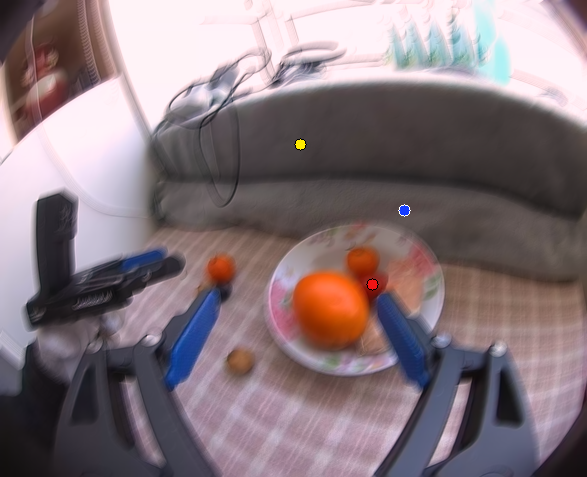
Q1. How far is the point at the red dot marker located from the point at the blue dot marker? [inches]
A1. The distance is about 3.8 inches.

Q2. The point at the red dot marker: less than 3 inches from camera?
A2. No.

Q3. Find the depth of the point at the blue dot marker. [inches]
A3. Maybe 9.5 inches.

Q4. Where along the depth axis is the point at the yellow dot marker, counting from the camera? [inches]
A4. Roughly 11.2 inches from the viewpoint.

